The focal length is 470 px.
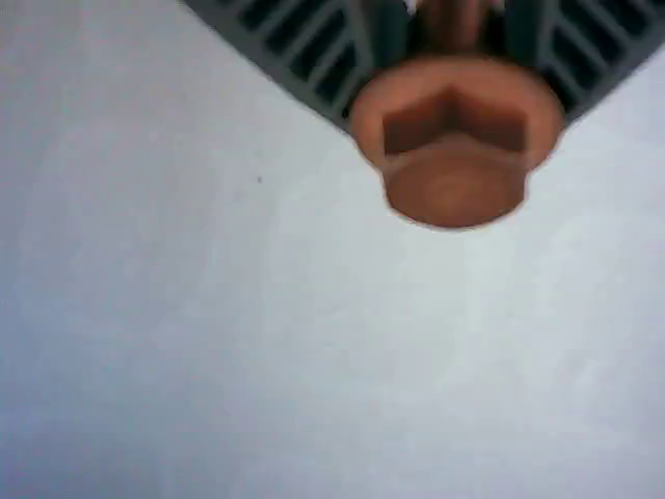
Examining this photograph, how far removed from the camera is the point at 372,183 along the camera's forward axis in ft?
0.772

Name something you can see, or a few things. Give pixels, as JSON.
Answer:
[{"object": "copper bolt", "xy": [454, 156]}]

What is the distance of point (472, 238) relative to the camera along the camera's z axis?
24.7 cm
